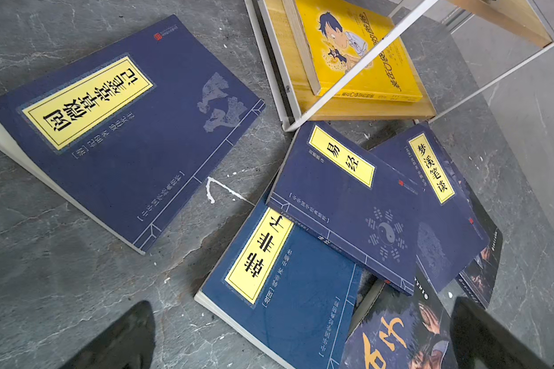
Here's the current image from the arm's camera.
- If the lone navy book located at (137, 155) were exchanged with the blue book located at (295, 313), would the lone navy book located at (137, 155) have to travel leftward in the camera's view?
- No
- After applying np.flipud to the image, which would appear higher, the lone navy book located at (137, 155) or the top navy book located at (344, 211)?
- The top navy book
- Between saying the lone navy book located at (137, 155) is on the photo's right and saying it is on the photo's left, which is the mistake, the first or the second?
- The first
